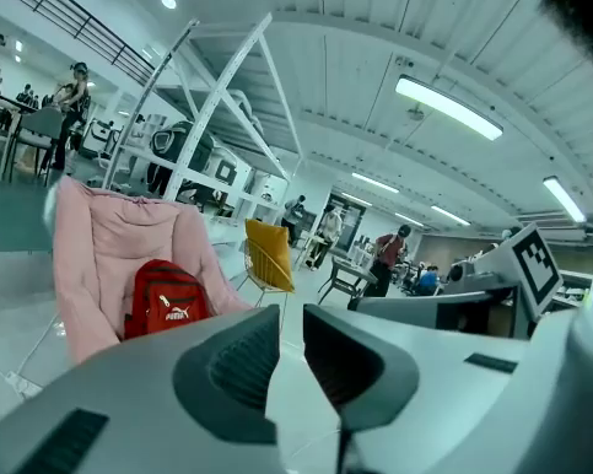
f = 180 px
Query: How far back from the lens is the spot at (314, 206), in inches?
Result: about 168.2 in
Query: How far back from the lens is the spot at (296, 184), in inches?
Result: about 166.5 in
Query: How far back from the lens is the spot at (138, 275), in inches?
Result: about 20.7 in
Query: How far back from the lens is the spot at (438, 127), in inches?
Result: about 73.9 in
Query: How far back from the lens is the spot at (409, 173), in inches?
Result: about 139.2 in
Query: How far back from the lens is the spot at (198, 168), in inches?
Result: about 37.2 in
